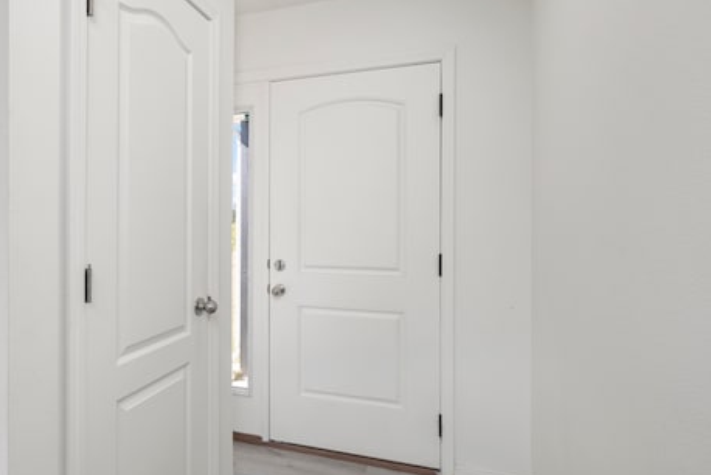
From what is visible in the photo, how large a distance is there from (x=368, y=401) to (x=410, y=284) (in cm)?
67

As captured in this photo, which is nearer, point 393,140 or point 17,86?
point 17,86

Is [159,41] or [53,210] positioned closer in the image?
[53,210]

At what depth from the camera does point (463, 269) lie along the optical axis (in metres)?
2.24

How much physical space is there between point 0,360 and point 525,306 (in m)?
2.04

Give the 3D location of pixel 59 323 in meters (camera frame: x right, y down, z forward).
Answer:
(-0.73, 0.21, 1.00)

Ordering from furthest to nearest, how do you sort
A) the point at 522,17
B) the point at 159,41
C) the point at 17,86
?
the point at 522,17, the point at 159,41, the point at 17,86

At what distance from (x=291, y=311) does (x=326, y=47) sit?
1.49 meters

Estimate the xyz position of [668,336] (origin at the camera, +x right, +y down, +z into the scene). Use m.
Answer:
(0.54, 0.17, 0.84)

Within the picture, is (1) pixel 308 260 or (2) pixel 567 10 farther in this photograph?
(1) pixel 308 260

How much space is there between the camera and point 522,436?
220 cm

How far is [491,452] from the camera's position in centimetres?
222

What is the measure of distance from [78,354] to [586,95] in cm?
155

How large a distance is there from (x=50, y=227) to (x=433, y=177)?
173cm

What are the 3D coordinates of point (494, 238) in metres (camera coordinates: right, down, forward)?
(0.66, 0.00, 2.20)

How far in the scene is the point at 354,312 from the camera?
238 centimetres

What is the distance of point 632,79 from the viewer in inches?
38.3

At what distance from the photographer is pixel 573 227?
146cm

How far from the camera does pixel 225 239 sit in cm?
181

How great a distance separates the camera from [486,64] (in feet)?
7.15

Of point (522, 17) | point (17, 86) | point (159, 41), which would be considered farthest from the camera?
point (522, 17)

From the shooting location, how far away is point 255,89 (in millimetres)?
2440

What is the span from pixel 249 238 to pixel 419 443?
1423mm
